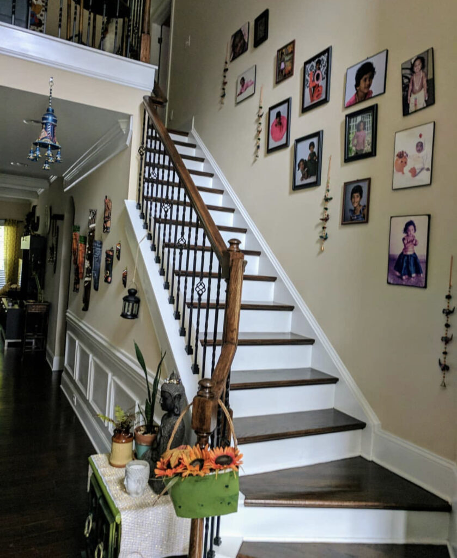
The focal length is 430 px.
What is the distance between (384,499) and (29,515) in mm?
2101

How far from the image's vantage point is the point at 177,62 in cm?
593

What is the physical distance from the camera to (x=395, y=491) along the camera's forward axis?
2.12 metres

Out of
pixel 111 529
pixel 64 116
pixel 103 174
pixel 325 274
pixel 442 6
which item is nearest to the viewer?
pixel 111 529

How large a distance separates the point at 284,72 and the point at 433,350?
253 cm

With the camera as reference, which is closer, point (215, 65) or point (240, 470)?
point (240, 470)

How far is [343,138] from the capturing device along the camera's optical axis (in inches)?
113

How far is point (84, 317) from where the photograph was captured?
4.72 meters

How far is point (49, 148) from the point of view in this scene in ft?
9.75

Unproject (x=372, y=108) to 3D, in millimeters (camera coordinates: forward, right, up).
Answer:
(2633, 883, 1041)

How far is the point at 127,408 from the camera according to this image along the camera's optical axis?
329 centimetres

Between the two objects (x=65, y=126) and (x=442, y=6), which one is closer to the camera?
(x=442, y=6)

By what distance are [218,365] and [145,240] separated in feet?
5.01

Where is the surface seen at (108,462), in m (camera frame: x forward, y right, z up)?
(2.32, -0.65, -0.99)

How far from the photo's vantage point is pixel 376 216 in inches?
101

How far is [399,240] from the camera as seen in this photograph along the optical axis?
2.39 meters

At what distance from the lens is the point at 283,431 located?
7.48 feet

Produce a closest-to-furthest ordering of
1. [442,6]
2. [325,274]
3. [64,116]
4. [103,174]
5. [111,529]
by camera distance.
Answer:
[111,529] < [442,6] < [325,274] < [64,116] < [103,174]

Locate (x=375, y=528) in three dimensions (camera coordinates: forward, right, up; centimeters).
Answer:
(203, 69, -118)

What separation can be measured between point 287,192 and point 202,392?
7.06ft

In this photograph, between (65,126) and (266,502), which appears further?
(65,126)

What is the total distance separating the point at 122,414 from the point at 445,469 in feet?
5.55

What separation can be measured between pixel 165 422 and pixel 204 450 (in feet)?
2.20
